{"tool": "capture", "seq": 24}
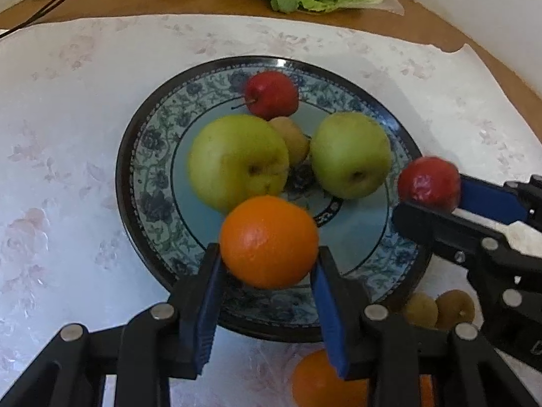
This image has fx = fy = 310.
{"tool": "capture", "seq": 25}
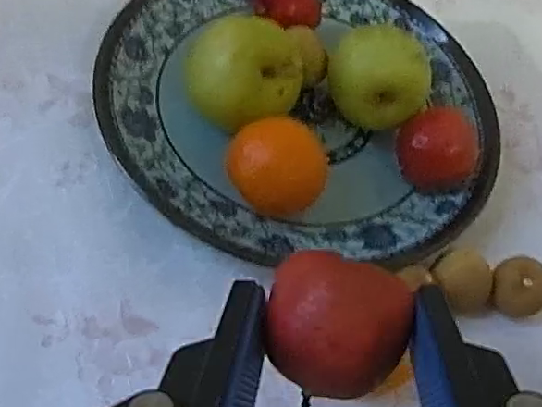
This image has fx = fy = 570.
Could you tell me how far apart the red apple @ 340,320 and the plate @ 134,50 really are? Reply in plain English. A string stretched from the red apple @ 340,320 to the plate @ 134,50 would measure 16.9 centimeters.
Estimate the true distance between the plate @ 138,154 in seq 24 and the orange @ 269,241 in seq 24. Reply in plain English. A straight line from the plate @ 138,154 in seq 24 to the orange @ 269,241 in seq 24 would be 8.6 centimeters long.
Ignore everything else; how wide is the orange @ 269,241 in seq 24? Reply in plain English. The width of the orange @ 269,241 in seq 24 is 3.6 centimeters.
